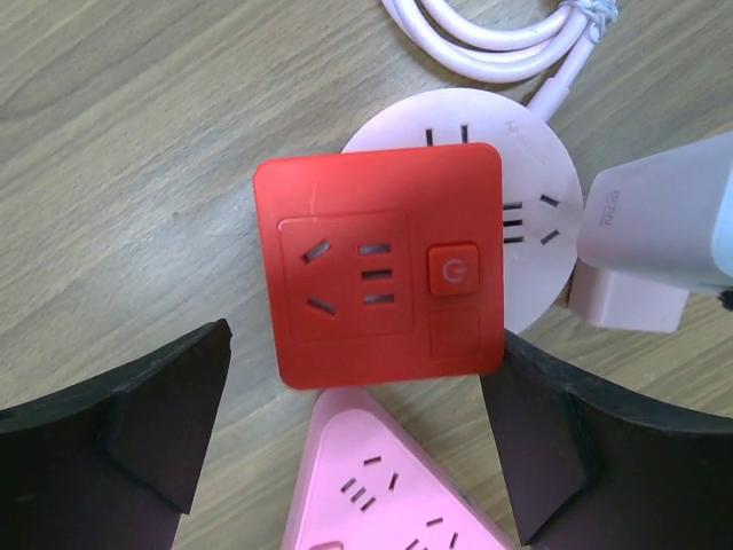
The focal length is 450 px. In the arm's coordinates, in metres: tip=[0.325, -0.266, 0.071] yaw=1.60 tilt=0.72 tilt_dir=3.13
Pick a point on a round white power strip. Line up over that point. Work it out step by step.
Round white power strip: at (543, 195)
Going straight down, the gripper lands at: (352, 330)
Offset right in the image: about 0.071 m
Offset up in the image: about 0.044 m
Image right, in the arm's axes = (cos(yaw), sin(yaw)) = (cos(1.60), sin(1.60)) = (-0.029, 1.000)
Image up, in the arm's axes = (-sin(yaw), cos(yaw)) = (-1.000, -0.029)
Move = offset right * image right + offset up * image up = 0.071 * (-0.029, 1.000) + 0.044 * (-1.000, -0.029) = (-0.046, 0.070) m
Goal = tip + move = (0.325, -0.266) + (-0.046, 0.070) = (0.279, -0.196) m
Distance to move = sqrt((-0.046)^2 + 0.070^2) = 0.084 m
Lined up already (within 0.02 m)? 0.084 >= 0.02, so no
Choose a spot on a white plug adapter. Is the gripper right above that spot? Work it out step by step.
White plug adapter: at (655, 241)
Going straight down, the gripper lands at: (352, 330)
Offset right in the image: about 0.071 m
Offset up in the image: about 0.033 m
Image right, in the arm's axes = (cos(yaw), sin(yaw)) = (cos(1.60), sin(1.60)) = (-0.029, 1.000)
Image up, in the arm's axes = (-sin(yaw), cos(yaw)) = (-1.000, -0.029)
Move = offset right * image right + offset up * image up = 0.071 * (-0.029, 1.000) + 0.033 * (-1.000, -0.029) = (-0.035, 0.070) m
Goal = tip + move = (0.325, -0.266) + (-0.035, 0.070) = (0.290, -0.196) m
Distance to move = sqrt((-0.035)^2 + 0.070^2) = 0.078 m
Lined up (within 0.02 m)? 0.078 >= 0.02, so no
